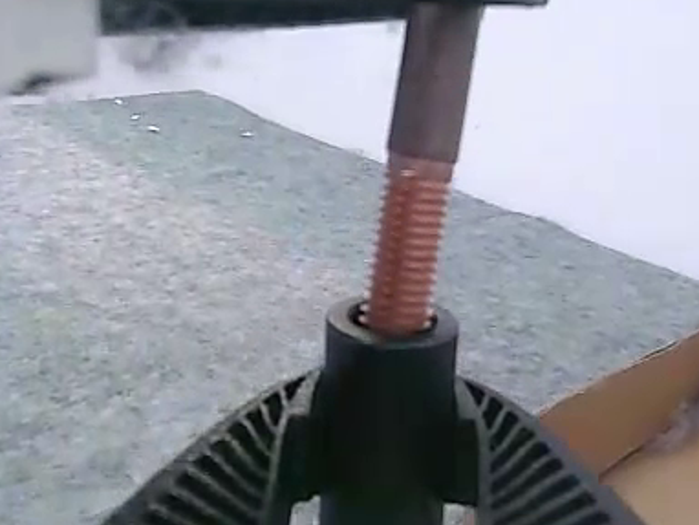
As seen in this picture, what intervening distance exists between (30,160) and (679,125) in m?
0.391

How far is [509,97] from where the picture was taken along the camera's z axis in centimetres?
51.6

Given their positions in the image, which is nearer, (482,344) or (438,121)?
(438,121)

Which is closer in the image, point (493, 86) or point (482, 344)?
point (482, 344)

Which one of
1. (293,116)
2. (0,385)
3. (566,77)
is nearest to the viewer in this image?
(0,385)

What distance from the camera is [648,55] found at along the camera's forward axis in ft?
1.458

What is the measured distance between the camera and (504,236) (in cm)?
48.8

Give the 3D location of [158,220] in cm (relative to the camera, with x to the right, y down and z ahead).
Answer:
(-10.4, -2.3, 46.5)

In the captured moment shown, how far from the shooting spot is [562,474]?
98mm

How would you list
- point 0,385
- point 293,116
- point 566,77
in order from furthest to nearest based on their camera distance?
1. point 293,116
2. point 566,77
3. point 0,385

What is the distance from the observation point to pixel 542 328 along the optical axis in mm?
381

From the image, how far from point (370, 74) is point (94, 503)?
41.0cm

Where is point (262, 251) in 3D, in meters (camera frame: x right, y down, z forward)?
(-0.045, -0.006, 0.436)

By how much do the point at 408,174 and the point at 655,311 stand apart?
13.31 inches

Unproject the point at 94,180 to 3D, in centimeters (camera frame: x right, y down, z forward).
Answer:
(-15.1, -5.0, 51.2)

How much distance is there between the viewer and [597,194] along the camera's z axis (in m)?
0.488

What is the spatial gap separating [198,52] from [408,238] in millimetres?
666

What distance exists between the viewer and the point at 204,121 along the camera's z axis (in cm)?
66.1

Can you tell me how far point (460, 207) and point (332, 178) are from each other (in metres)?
0.091

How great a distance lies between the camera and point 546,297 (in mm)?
414

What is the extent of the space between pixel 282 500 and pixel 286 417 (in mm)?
12

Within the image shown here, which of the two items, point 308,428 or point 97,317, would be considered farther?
point 97,317

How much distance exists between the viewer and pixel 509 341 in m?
0.366
